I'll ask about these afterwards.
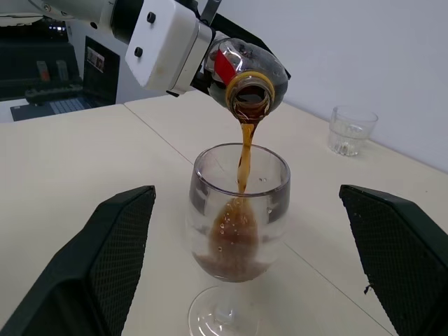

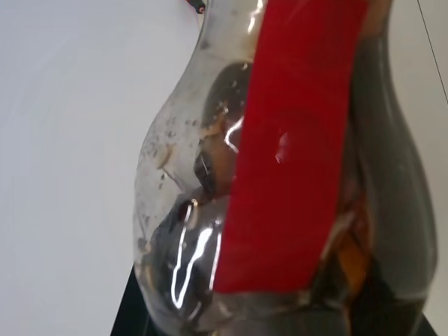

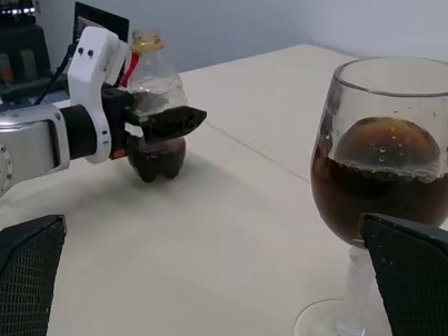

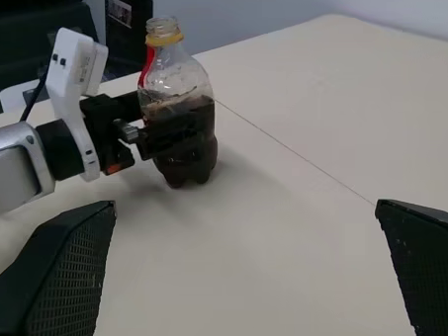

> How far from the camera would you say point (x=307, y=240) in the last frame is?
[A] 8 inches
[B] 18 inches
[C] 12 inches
[C]
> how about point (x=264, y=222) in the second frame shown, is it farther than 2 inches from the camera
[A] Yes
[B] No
[A]
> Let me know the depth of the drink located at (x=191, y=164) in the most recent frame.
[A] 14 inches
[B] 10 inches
[A]
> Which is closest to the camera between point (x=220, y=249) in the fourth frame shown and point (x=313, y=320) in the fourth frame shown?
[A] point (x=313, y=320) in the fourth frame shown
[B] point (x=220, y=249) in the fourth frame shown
[A]
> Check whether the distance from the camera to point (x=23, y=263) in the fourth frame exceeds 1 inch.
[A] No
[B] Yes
[B]
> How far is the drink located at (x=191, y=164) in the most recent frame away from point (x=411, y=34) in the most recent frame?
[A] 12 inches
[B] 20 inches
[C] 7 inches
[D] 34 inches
[B]
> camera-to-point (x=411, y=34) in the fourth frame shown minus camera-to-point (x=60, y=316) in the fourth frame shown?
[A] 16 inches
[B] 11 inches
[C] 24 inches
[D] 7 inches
[C]
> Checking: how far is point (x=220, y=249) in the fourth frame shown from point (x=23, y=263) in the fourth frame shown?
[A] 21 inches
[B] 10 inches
[B]
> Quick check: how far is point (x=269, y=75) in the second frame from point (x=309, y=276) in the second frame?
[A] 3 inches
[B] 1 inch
[A]
